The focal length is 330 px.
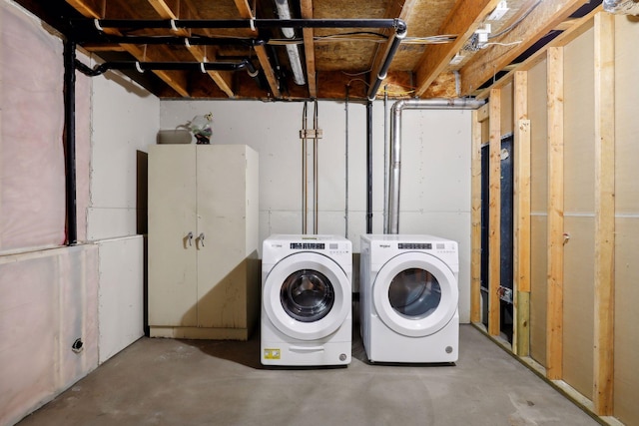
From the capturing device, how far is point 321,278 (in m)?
2.41

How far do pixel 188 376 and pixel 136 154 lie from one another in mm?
1914

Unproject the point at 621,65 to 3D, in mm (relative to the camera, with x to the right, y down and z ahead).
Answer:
(1571, -768, 1694)

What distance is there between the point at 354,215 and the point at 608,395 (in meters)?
2.18

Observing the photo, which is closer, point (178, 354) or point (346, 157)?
point (178, 354)

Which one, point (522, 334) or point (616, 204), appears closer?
point (616, 204)

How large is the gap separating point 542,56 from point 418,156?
130cm

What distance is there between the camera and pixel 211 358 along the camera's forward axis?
2477 millimetres

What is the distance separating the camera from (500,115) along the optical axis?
113 inches

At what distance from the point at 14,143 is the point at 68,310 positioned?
1.03 metres

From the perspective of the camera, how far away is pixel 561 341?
2.12m

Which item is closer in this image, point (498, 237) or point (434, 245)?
point (434, 245)

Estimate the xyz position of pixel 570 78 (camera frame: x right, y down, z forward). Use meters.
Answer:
(1.58, -0.85, 2.05)

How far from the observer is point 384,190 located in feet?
10.9

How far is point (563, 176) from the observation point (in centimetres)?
212

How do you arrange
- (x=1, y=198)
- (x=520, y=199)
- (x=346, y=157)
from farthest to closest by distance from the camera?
(x=346, y=157), (x=520, y=199), (x=1, y=198)

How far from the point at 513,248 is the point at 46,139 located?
11.1ft

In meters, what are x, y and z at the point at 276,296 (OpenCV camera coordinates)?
(-0.31, 0.59, 2.29)

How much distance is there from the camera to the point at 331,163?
3.32m

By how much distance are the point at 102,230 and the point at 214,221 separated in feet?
2.65

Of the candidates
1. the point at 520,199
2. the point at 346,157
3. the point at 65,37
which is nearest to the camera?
the point at 65,37

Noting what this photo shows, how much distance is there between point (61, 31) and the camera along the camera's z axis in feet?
6.73

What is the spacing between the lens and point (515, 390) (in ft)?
6.78
